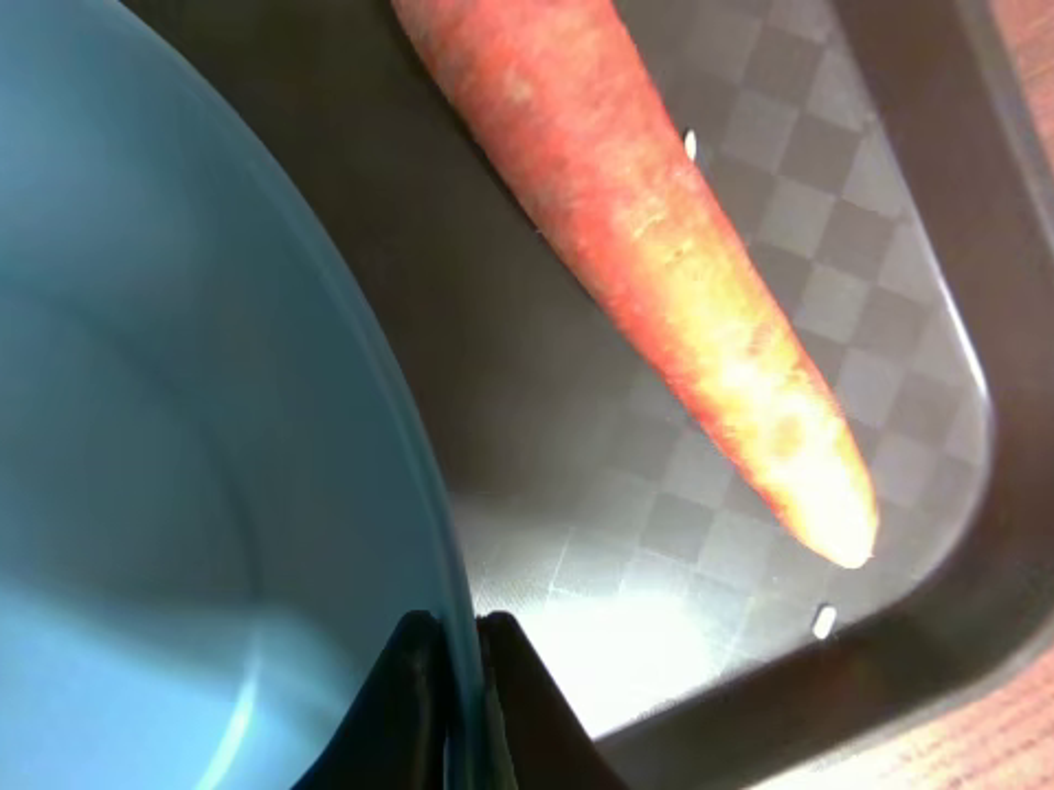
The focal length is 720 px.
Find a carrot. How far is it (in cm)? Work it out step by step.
Position in the image: (534, 64)
Edges: (597, 302), (725, 217)
Apparent span = √((725 - 597)² + (302 - 217)²) = 154 px
Physical span ≈ 2.4 cm
Depth = focal length · physical span / apparent span = 720 · 2.4 / 154 = 11.2 cm
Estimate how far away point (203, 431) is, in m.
0.12
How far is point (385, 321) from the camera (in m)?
0.13
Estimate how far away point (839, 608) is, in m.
0.14
